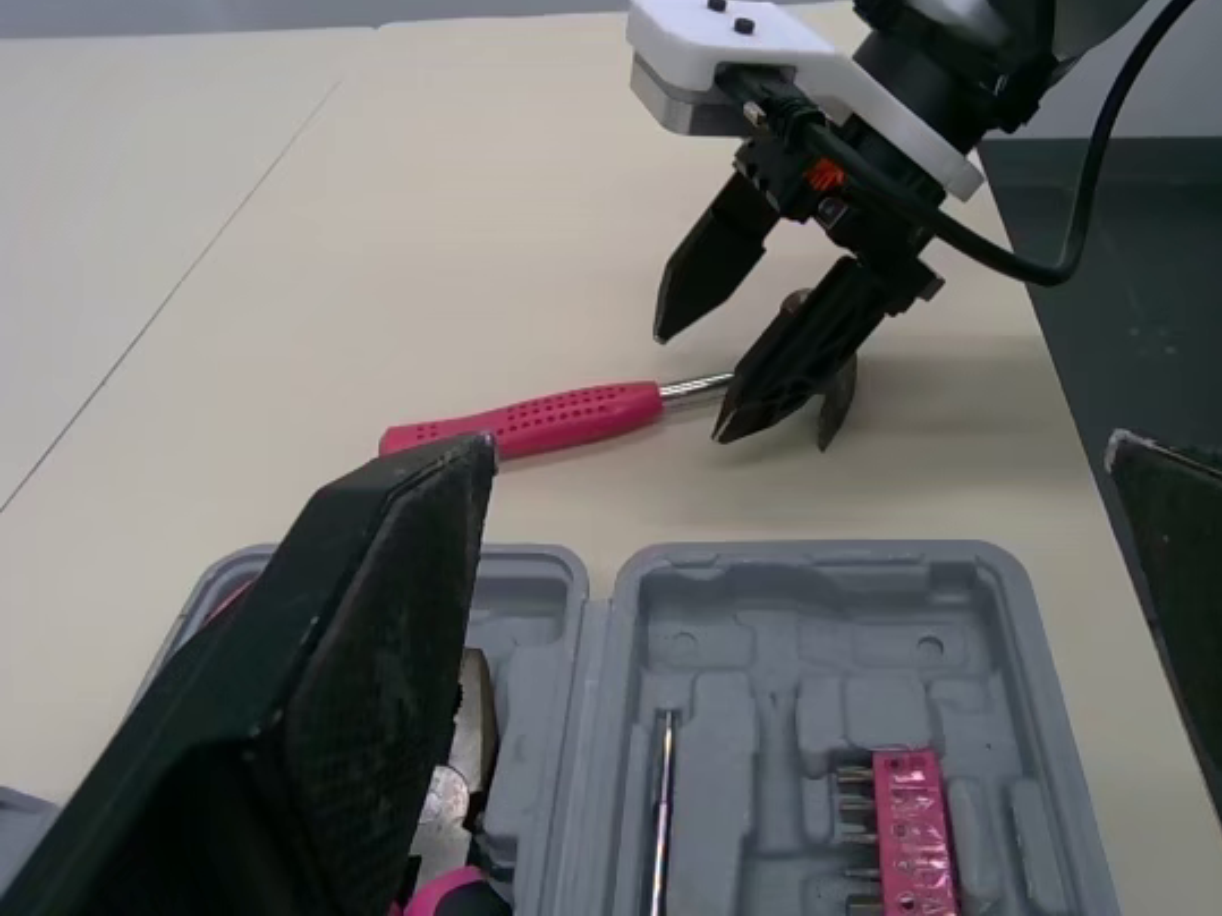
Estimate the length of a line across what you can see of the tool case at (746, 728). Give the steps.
Real span ≈ 14.4 cm
Edges: (502, 728), (1068, 728)
Span in pixels = 1068 - 502 = 566 px
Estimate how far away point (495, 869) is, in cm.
21.2
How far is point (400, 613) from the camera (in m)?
0.072
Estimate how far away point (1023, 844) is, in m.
0.204
